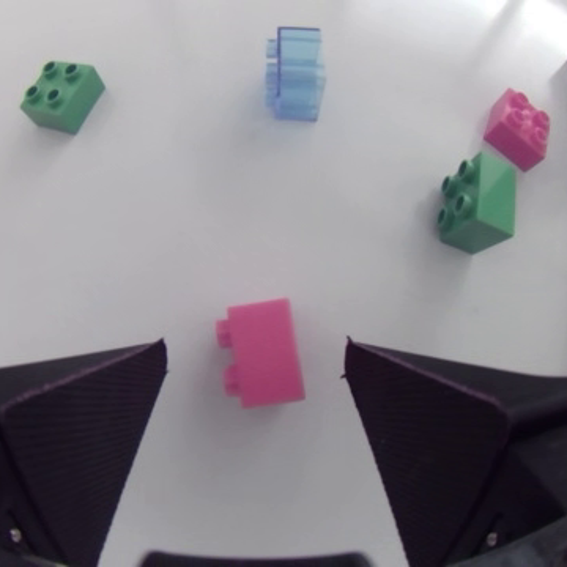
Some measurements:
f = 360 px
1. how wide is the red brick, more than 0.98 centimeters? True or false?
True.
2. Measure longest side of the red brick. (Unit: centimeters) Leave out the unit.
3.1
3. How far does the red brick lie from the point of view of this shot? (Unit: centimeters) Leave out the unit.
10.3
